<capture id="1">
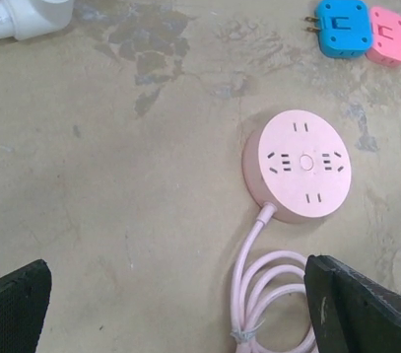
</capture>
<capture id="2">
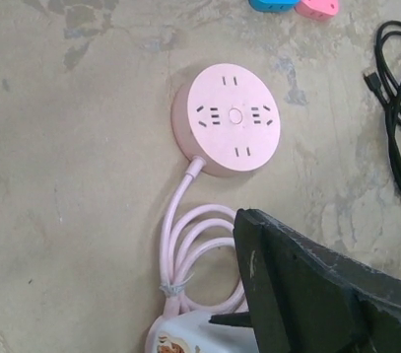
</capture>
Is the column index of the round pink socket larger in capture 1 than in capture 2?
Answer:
Yes.
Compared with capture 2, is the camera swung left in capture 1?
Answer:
Yes.
